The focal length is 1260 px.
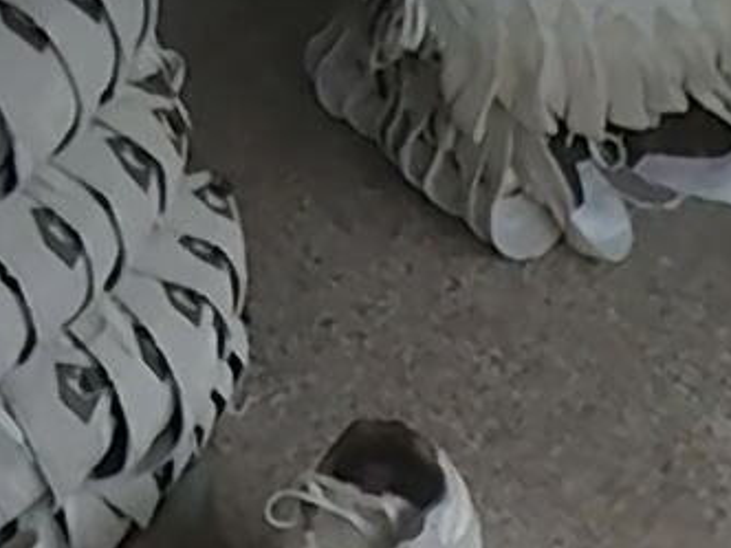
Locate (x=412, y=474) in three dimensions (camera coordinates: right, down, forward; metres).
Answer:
(0.033, 0.137, 0.862)

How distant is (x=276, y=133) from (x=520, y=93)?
1.100 ft

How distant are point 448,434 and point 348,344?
140mm

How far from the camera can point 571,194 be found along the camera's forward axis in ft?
4.129

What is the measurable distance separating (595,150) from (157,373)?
642 millimetres

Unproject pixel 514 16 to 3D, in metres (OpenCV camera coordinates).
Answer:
(0.139, -0.240, 1.175)

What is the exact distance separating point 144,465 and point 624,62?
0.616 meters

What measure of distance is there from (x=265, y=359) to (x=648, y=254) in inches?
16.06

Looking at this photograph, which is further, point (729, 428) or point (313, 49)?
point (313, 49)

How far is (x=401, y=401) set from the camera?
1.123m

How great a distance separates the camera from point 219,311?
958mm

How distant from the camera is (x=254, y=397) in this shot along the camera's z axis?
111.3 cm

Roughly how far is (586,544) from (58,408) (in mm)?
433

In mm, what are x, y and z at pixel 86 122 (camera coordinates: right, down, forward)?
(-177, -96, 803)

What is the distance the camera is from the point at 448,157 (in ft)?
4.201

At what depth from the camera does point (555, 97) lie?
1.205m

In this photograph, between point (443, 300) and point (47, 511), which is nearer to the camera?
point (47, 511)

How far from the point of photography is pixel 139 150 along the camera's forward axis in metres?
0.857

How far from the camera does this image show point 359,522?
84.5cm

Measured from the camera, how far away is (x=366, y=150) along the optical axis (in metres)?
1.387

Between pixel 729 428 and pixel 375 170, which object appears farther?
pixel 375 170

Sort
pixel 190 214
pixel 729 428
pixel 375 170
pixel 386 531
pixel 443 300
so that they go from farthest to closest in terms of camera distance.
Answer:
pixel 375 170 → pixel 443 300 → pixel 729 428 → pixel 190 214 → pixel 386 531

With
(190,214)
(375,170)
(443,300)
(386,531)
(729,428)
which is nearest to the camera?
(386,531)
